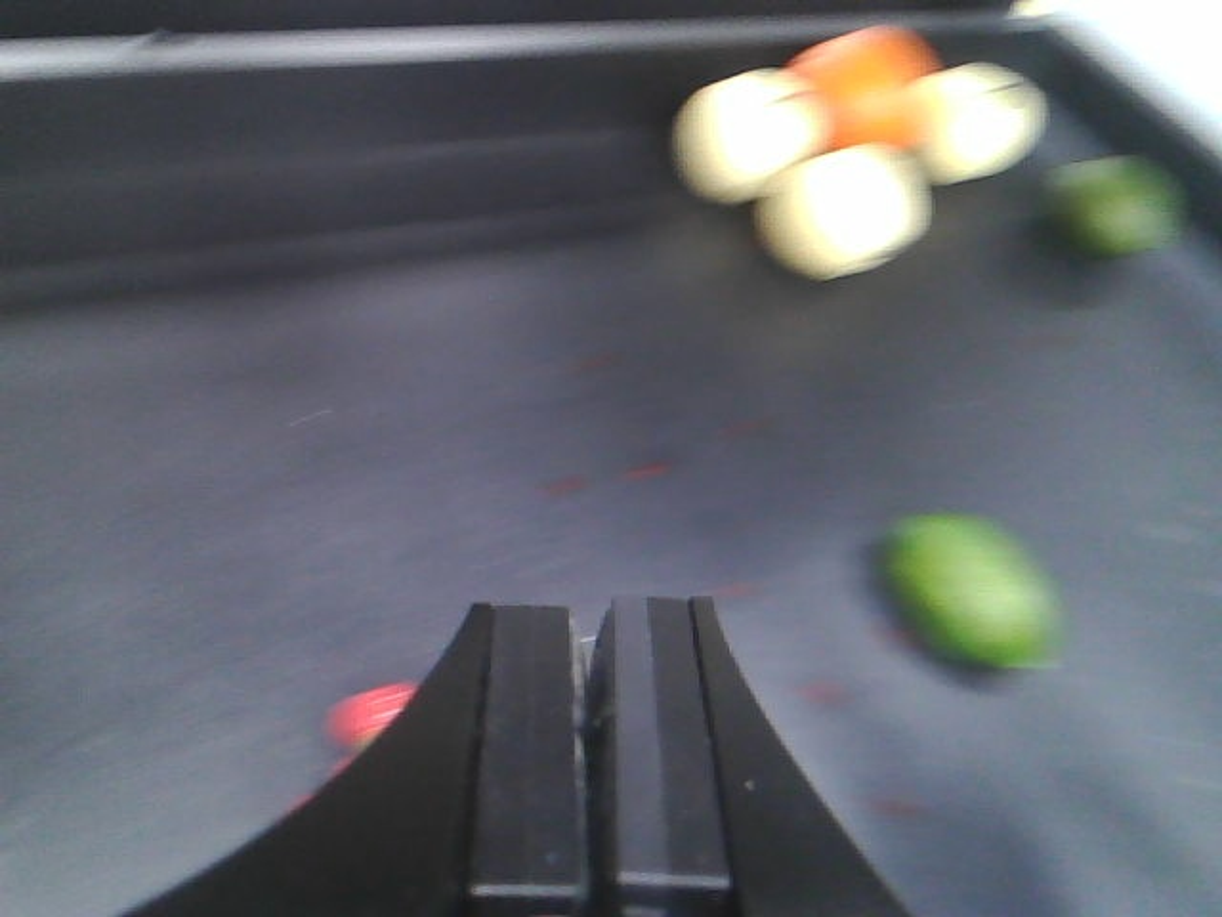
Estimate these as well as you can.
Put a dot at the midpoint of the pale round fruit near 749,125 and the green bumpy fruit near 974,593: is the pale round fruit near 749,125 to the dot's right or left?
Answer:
left
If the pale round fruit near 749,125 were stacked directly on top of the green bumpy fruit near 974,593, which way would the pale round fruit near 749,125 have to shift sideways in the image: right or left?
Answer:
right
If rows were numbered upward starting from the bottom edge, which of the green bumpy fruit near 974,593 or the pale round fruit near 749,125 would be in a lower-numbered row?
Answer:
the green bumpy fruit
